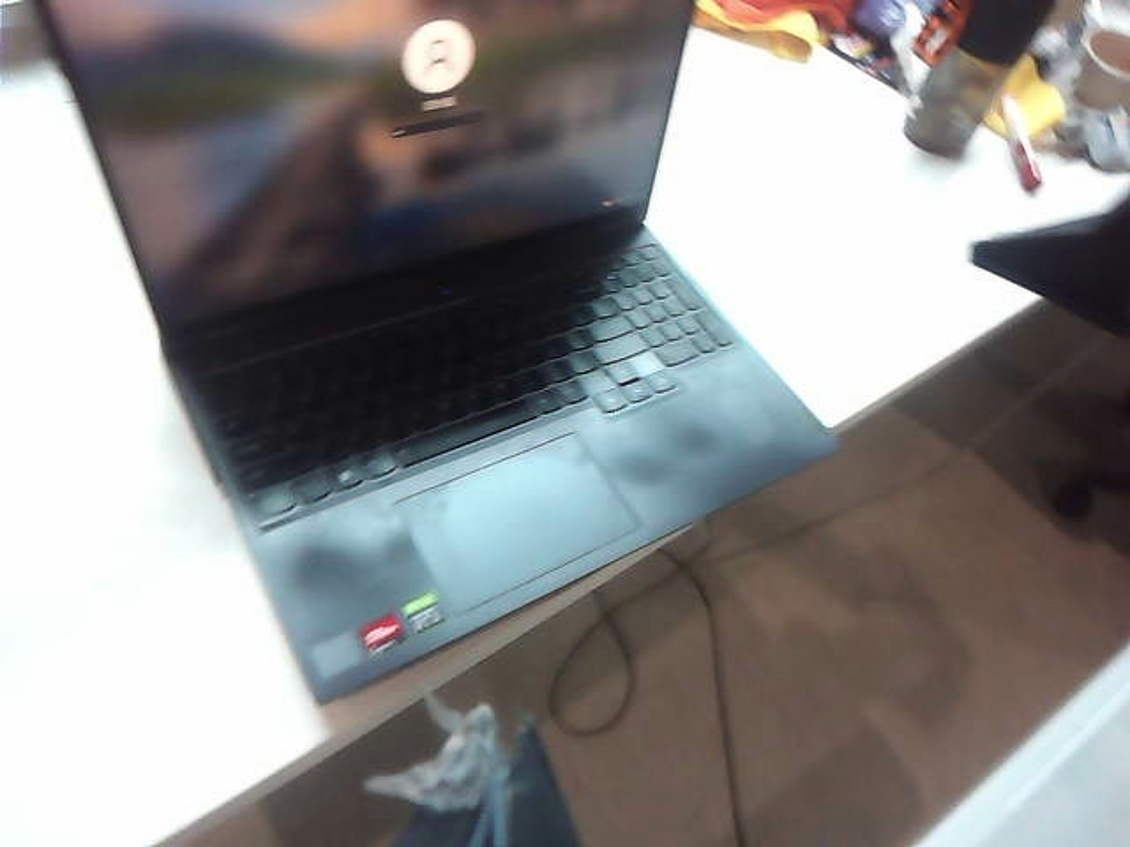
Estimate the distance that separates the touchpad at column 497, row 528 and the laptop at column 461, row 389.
approx. 102 mm
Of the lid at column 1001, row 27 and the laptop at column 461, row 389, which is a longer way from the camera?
the lid
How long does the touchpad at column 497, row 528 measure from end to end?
approx. 115 mm
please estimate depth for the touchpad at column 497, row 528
approx. 449 mm
